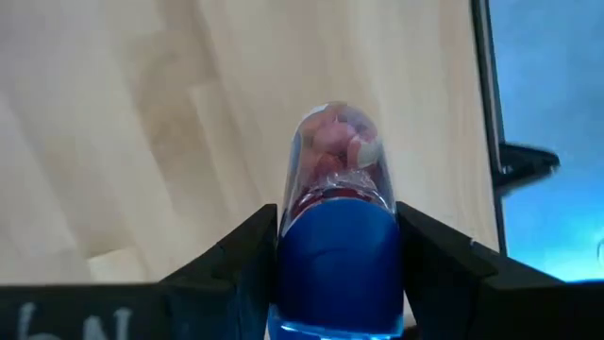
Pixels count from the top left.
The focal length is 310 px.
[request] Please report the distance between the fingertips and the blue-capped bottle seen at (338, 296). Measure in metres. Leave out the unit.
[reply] 0.035
